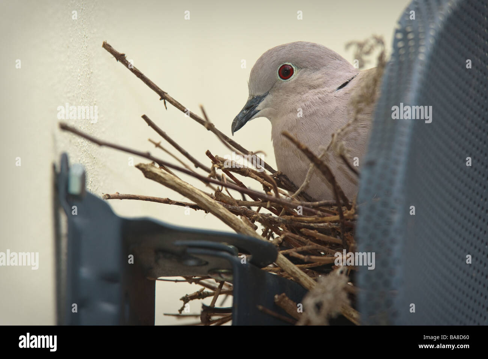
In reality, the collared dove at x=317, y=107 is 0.087 meters wide.
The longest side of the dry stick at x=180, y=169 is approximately 0.101 meters.
